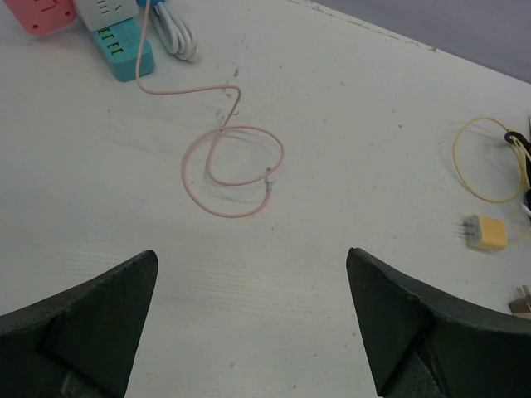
<question>If the photo were flipped horizontally, which side would the pink power strip near (x=41, y=16) be on, left or right?
a) left b) right</question>
<answer>b</answer>
<question>Hand placement for shoving the pink power strip near (x=41, y=16) away from the gripper: left or right side of it, from the camera's view?
a) right b) left</question>
<answer>a</answer>
